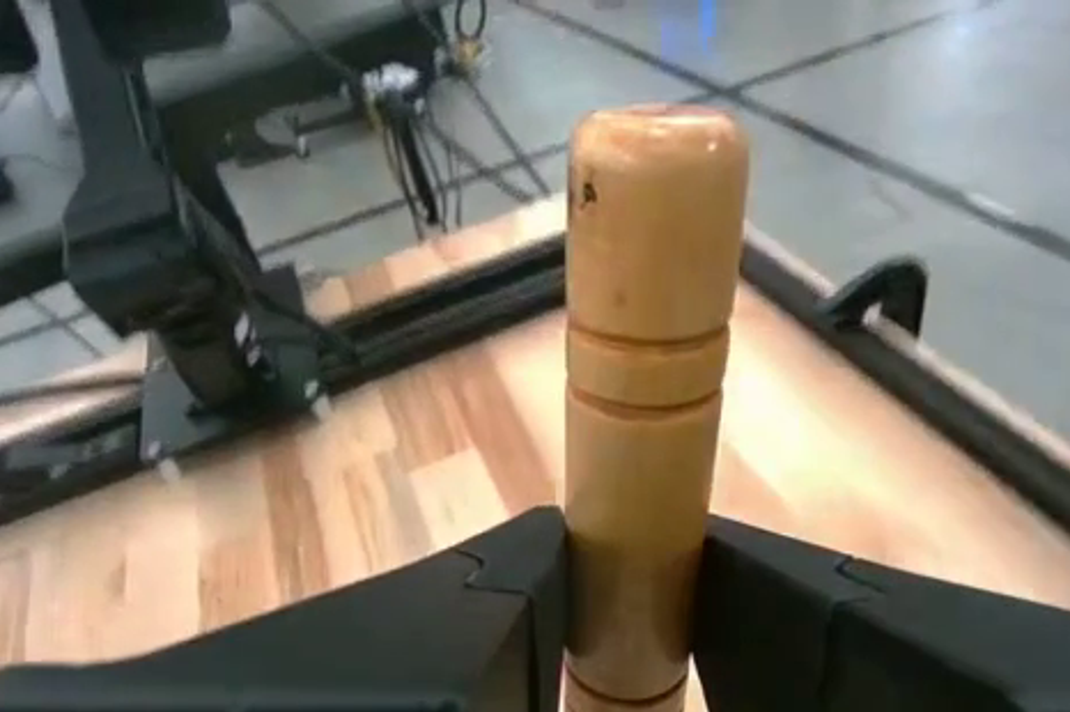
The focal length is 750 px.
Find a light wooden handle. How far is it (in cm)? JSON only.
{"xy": [653, 393], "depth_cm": 7.8}
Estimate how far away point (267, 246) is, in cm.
281.1
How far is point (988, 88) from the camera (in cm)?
276.5
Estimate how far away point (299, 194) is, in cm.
314.1
